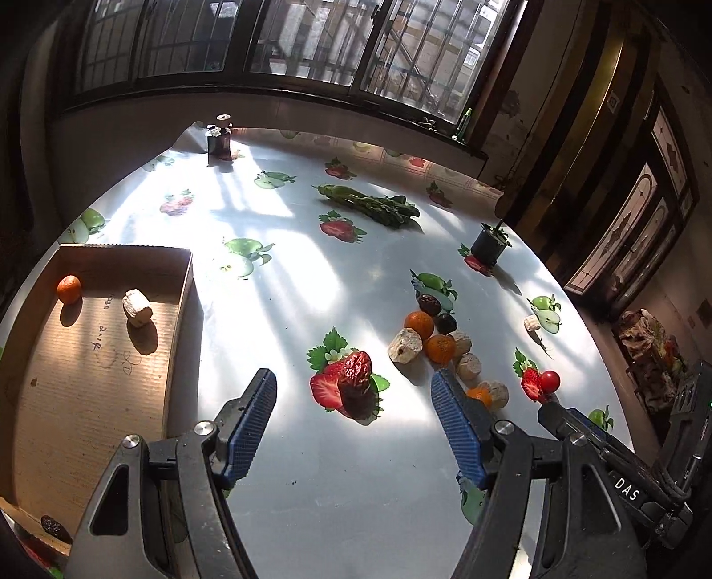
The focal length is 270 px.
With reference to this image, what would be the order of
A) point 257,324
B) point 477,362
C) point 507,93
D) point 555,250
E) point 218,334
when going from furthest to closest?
1. point 555,250
2. point 507,93
3. point 477,362
4. point 257,324
5. point 218,334

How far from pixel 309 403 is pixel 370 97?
1.373 metres

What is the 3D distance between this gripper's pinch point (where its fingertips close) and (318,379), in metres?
0.113

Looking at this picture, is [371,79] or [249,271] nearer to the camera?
[249,271]

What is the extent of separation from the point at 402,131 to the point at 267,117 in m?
0.637

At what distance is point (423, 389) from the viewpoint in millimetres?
256

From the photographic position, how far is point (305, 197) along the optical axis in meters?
0.458

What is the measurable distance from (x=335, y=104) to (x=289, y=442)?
1283mm

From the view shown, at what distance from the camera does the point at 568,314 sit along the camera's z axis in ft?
1.340

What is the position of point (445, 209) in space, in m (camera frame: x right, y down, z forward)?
(0.224, -0.221, 0.623)

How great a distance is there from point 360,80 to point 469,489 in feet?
4.823

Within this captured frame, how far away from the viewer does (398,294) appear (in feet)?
1.125

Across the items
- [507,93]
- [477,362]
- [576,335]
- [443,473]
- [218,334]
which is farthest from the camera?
[507,93]

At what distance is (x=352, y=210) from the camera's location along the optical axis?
1.547 feet

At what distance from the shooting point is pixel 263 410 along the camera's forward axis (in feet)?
0.320

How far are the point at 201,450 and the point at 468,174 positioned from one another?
5.255ft

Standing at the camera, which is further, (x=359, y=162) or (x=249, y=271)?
(x=359, y=162)

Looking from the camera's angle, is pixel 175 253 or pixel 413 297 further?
pixel 413 297

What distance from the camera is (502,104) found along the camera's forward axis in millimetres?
995

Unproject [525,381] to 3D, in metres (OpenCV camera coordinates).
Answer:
(0.226, 0.109, 0.300)

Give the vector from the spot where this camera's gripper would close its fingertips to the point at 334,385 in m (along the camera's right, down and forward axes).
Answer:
(-0.018, 0.041, 0.103)

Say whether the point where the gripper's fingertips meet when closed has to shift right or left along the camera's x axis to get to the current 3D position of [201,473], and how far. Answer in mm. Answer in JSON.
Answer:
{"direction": "left", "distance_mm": 40}

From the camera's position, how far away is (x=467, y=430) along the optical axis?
0.073 metres

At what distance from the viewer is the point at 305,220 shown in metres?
0.401

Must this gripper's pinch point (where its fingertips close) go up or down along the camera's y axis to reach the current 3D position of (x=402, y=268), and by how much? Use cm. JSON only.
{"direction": "up", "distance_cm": 8.0}

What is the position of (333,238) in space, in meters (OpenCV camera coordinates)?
(-0.030, -0.089, 0.388)

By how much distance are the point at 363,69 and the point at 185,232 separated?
4.017ft
